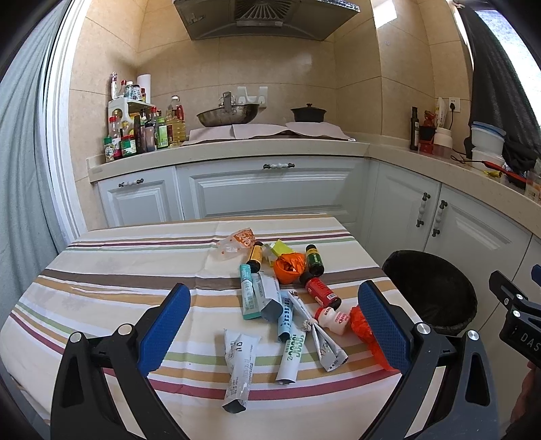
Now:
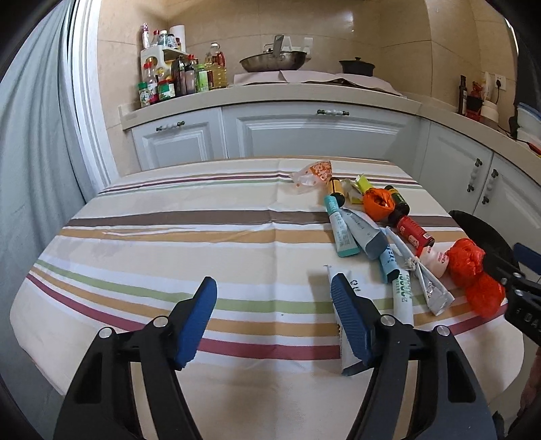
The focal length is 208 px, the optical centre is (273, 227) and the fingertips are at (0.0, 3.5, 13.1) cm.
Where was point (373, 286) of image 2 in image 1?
[268, 345]
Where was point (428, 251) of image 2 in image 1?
[325, 313]
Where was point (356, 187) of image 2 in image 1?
[274, 252]
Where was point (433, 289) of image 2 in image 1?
[327, 347]
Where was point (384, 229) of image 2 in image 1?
[288, 294]
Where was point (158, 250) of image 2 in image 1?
[112, 309]
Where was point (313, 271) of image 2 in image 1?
[220, 332]
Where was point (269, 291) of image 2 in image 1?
[183, 346]
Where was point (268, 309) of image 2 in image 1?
[181, 359]
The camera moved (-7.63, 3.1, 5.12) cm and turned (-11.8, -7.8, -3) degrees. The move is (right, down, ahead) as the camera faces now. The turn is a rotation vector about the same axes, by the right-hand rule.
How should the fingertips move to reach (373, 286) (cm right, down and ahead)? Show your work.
Same point in image 1: (268, 345)
Lens distortion: too large to triangulate
Estimated depth: about 17.4 cm
Right of the camera: about 9.4 cm
Down from the camera: about 5.6 cm
Offset = (right, down, depth) - fingertips = (9.4, 5.6, 17.4) - (0.0, 3.5, 13.1) = (9.4, 2.1, 4.3) cm
Is that point where the fingertips would close? no
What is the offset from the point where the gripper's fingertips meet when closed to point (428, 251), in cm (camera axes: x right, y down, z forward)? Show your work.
Same point in image 1: (325, 313)
Lens distortion: too large to triangulate
Estimated depth: about 17.0 cm
Right of the camera: about 16.1 cm
Down from the camera: about 2.5 cm
Offset = (right, down, depth) - fingertips = (16.1, 2.5, 17.0) - (0.0, 3.5, 13.1) = (16.1, -1.0, 3.9) cm
Is that point where the fingertips would close? no
